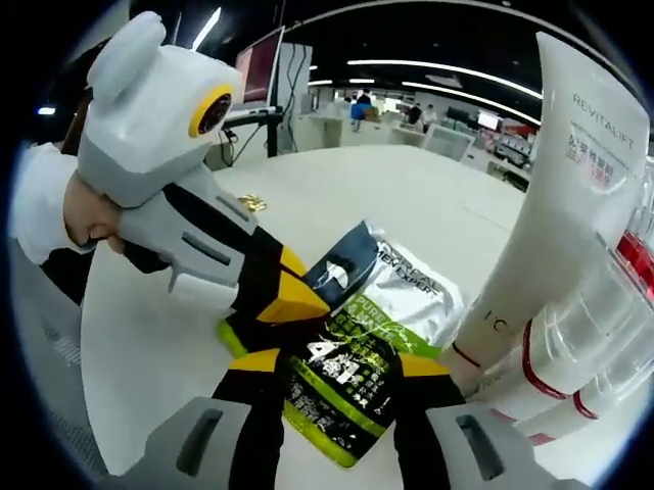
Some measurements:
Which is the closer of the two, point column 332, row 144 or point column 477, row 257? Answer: point column 477, row 257
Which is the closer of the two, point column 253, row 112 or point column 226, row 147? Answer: point column 253, row 112
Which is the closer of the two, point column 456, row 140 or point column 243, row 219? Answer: point column 243, row 219
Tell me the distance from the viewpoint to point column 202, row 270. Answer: about 7.9 cm
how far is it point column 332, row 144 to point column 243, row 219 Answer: about 372.3 cm
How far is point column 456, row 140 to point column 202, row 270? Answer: about 185.7 cm
